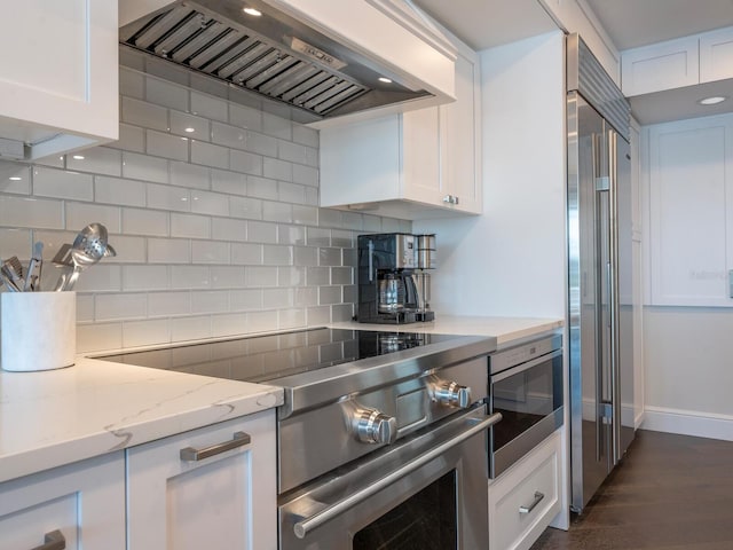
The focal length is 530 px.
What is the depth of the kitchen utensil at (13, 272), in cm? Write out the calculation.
Edges: (12, 256), (12, 291)
True size ≈ 7.3 cm
Size in pixels = 291 - 256 = 35 px
Depth = focal length * true size / size in pixels = 530 * 7.3 / 35 = 110.5 cm
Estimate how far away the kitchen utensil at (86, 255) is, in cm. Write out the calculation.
Edges: (55, 290), (111, 245)
True size ≈ 16.4 cm
Size in pixels = sqrt((111 - 55)^2 + (290 - 245)^2) = 72 px
Depth = focal length * true size / size in pixels = 530 * 16.4 / 72 = 120.7 cm
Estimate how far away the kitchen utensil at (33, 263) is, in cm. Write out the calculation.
Edges: (38, 241), (30, 291)
True size ≈ 10.9 cm
Size in pixels = sqrt((38 - 30)^2 + (291 - 241)^2) = 51 px
Depth = focal length * true size / size in pixels = 530 * 10.9 / 51 = 113.3 cm
